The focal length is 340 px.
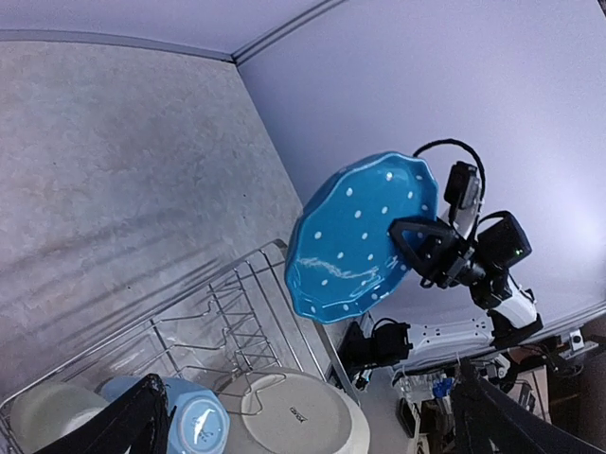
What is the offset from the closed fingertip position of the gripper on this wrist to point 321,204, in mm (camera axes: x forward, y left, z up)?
(187, -14, 70)

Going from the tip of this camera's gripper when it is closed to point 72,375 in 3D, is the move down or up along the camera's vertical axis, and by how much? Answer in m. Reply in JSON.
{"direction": "down", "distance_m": 0.090}

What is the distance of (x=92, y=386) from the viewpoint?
0.849 feet

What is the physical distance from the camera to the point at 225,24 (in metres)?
0.61

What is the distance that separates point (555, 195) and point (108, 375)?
35.88 inches

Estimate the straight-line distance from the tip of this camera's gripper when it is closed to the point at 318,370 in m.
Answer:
0.53

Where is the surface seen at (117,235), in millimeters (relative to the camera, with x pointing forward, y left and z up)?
(352, 218, -9)

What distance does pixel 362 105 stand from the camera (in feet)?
2.47

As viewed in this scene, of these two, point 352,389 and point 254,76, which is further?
point 254,76

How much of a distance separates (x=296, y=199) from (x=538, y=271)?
649 millimetres

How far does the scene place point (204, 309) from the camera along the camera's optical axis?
1.426 ft

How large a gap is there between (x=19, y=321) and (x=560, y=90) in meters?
1.00

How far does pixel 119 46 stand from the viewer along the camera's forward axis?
42.9 centimetres

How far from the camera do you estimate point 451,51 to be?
25.21 inches

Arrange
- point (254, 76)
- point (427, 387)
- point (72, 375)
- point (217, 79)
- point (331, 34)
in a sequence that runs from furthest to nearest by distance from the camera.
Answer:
point (427, 387)
point (254, 76)
point (331, 34)
point (217, 79)
point (72, 375)

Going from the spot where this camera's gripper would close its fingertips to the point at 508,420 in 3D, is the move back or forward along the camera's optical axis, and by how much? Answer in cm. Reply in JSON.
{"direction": "back", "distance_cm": 3.4}

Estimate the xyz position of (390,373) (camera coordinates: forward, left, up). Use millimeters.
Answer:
(934, -264, -444)

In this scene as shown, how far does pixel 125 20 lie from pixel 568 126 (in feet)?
3.06

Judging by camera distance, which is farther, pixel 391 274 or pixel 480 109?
pixel 480 109

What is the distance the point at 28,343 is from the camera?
8.61 inches

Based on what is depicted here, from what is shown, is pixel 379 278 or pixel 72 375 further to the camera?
pixel 379 278

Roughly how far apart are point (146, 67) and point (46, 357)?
459 millimetres

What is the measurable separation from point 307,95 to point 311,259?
60.1 centimetres

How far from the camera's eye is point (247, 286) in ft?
1.74

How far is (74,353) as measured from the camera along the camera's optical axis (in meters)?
0.26

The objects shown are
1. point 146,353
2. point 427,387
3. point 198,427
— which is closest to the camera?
point 198,427

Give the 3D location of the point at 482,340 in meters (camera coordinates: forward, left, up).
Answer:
(0.611, -0.377, -0.237)
